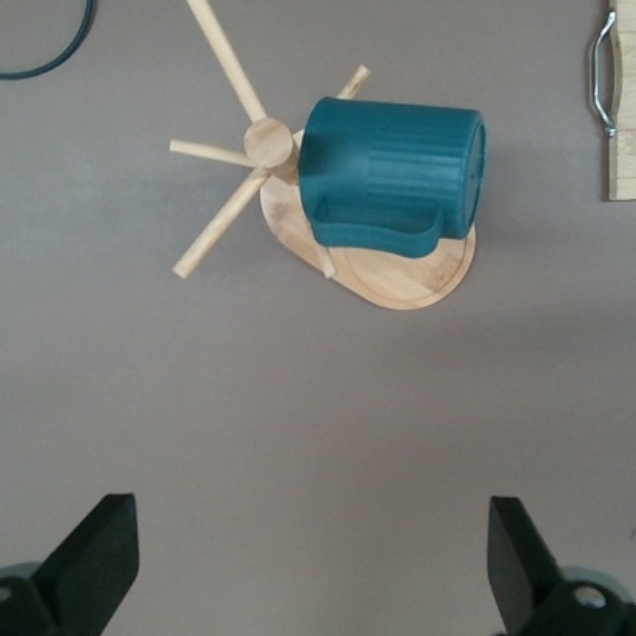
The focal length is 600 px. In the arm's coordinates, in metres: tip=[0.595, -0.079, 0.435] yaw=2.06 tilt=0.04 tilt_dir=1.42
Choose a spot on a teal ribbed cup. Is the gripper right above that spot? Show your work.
Teal ribbed cup: at (391, 170)
Where the gripper would land: (327, 321)
Error right in the image ≈ 0.041 m
Error up in the image ≈ 0.118 m
Image right, in the arm's axes = (cos(yaw), sin(yaw)) = (cos(2.06), sin(2.06)) = (-0.470, 0.883)
Image up, in the arm's axes = (-sin(yaw), cos(yaw)) = (-0.883, -0.470)
Move = error right · image right + error up · image up = 0.041 · (-0.470, 0.883) + 0.118 · (-0.883, -0.470) = (-0.123, -0.019) m
Goal = tip + move = (0.595, -0.079) + (-0.123, -0.019) = (0.472, -0.098) m
Length of the move = √((-0.123)² + (-0.019)²) = 0.124 m
Lined up (within 0.02 m)? 0.124 ≥ 0.02, so no
